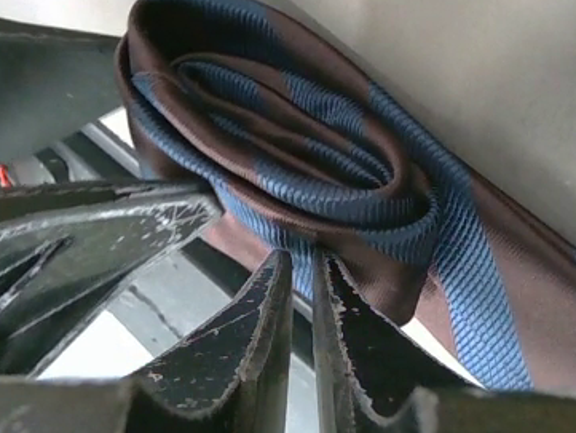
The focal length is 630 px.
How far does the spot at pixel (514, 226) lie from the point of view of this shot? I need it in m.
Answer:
0.125
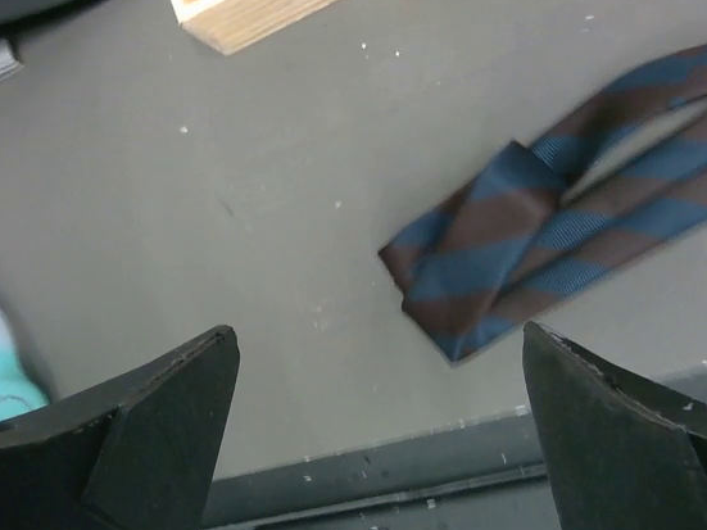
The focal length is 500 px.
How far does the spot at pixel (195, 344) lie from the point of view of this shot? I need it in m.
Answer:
0.127
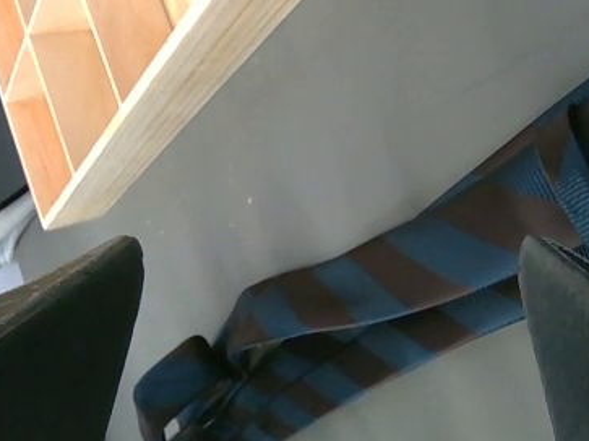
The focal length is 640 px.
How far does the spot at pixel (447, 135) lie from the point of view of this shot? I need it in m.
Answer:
0.233
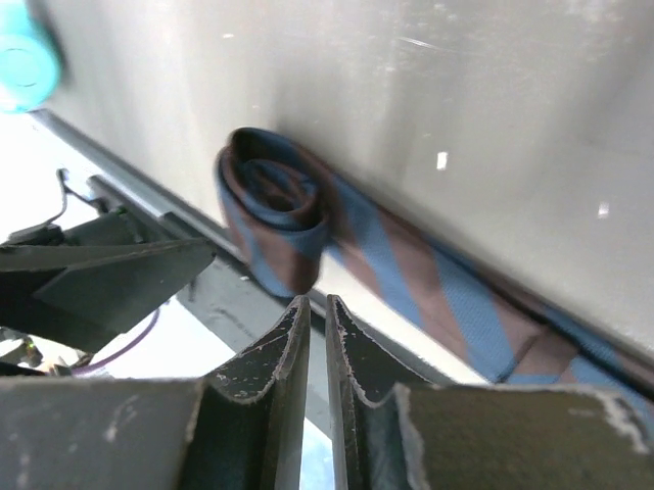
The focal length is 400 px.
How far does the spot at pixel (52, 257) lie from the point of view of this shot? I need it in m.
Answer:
0.154
